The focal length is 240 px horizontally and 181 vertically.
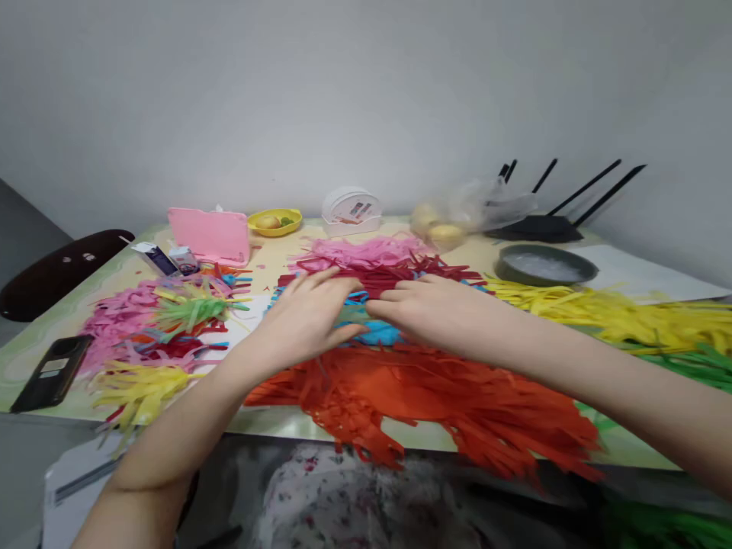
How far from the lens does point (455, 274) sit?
65.7cm

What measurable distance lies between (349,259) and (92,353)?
622 mm

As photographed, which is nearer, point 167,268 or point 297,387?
point 297,387

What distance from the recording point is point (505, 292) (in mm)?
623

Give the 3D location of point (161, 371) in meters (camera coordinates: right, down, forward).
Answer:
(-0.321, 0.211, 0.316)

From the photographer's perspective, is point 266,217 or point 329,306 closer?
point 329,306

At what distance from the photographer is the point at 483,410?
39.0cm

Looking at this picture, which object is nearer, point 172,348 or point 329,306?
point 329,306

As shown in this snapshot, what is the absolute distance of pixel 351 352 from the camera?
1.412 feet

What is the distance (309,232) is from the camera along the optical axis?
2.578 feet

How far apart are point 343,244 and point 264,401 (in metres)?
0.539

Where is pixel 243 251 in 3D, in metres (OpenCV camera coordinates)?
(-0.329, -0.084, 0.607)

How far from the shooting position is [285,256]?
66.8cm

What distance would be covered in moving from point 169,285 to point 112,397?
306 millimetres

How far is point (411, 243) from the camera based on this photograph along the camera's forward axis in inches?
29.51

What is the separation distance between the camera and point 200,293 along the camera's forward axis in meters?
0.469

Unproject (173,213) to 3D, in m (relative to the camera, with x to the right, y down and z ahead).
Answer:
(-0.515, -0.226, 0.552)

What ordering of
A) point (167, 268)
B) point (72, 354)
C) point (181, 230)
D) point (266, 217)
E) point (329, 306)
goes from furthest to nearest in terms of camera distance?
1. point (266, 217)
2. point (181, 230)
3. point (167, 268)
4. point (72, 354)
5. point (329, 306)

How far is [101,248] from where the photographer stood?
25.78 inches

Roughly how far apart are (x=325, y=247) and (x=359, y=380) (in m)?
0.457

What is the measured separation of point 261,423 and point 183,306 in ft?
1.065

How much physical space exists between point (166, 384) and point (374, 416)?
0.317 m

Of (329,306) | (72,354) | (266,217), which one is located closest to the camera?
(329,306)
